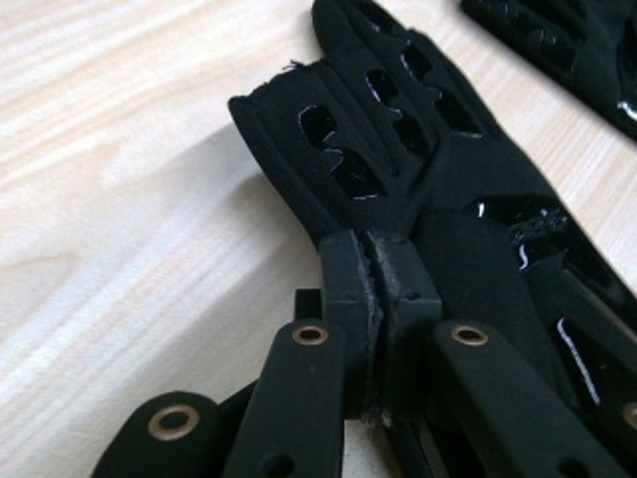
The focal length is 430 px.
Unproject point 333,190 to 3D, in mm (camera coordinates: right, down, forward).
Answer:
(4, -12, 106)

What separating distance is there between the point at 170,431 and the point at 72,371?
6.6 cm

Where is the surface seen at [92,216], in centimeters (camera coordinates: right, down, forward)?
(-6.4, -0.7, 12.3)

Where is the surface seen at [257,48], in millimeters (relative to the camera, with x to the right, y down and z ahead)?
(-22, -70, 159)

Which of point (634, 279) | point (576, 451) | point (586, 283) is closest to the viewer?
point (576, 451)

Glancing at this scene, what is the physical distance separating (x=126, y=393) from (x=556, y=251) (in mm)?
127

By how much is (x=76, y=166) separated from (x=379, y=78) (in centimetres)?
9.7

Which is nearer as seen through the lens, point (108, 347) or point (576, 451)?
point (576, 451)

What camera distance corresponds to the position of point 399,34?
0.162m

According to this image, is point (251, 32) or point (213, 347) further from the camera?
point (251, 32)

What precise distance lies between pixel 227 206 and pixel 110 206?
3.3 cm

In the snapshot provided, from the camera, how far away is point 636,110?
7.11 inches

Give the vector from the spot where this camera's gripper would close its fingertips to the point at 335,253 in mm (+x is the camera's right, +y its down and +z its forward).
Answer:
(-8, -3, -21)

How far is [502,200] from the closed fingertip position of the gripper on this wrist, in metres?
0.048

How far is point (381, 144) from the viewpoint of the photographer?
0.121 m

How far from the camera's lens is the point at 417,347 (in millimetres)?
77

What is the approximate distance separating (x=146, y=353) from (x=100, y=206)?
0.148ft

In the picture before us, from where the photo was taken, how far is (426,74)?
0.487ft

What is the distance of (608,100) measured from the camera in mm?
179

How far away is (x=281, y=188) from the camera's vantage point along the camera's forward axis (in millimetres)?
105

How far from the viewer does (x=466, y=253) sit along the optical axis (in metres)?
0.106

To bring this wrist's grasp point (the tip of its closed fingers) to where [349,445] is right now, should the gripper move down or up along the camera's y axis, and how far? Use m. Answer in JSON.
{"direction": "down", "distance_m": 0.044}

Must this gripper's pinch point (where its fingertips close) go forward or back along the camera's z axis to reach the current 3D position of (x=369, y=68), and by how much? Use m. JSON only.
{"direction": "forward", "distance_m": 0.027}

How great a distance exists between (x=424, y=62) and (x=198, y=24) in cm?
8.4

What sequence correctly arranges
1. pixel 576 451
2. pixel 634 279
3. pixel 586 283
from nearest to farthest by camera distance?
pixel 576 451 → pixel 586 283 → pixel 634 279

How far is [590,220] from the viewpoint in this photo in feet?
0.513

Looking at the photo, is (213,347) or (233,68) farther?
(233,68)
